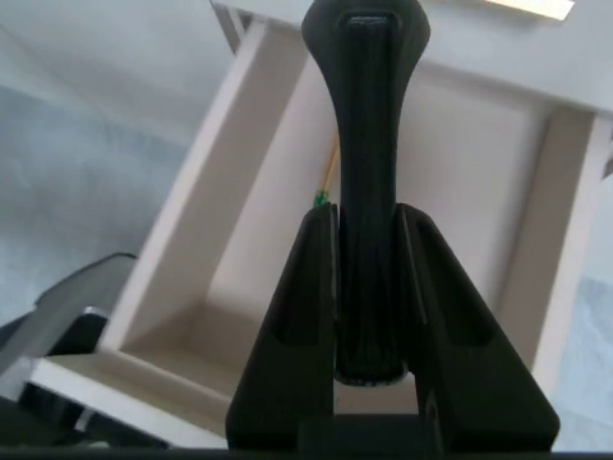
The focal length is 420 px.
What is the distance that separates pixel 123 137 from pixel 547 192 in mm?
896

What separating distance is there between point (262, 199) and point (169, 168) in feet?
1.705

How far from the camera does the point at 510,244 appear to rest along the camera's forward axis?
1.510 ft

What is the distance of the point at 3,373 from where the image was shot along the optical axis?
0.638 m

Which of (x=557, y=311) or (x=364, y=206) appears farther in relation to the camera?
(x=557, y=311)

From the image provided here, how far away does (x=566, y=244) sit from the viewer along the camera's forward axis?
0.333 meters

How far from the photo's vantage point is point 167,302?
0.415 metres

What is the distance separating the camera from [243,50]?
406 millimetres

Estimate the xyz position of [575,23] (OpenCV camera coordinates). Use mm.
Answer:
(175, -135, 259)

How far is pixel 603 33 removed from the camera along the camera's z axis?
0.846ft

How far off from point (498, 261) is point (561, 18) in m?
0.288

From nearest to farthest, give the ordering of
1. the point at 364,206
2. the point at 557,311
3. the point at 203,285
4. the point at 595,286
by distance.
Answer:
the point at 364,206 → the point at 557,311 → the point at 203,285 → the point at 595,286

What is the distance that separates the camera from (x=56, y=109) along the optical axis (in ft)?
3.382

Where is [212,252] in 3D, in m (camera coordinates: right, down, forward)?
(-0.103, 0.025, 0.471)

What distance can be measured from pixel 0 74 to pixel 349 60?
0.973 metres

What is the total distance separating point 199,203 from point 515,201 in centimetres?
35.1

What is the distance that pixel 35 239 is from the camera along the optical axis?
3.224ft

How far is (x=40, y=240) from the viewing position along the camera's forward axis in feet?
3.215

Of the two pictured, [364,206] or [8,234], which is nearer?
[364,206]

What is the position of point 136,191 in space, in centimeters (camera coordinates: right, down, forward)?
(-37.8, -8.7, 96.0)

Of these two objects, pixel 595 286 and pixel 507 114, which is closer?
pixel 507 114

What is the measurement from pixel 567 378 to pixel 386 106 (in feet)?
2.849

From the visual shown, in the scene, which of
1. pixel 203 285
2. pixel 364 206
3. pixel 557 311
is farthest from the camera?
pixel 203 285
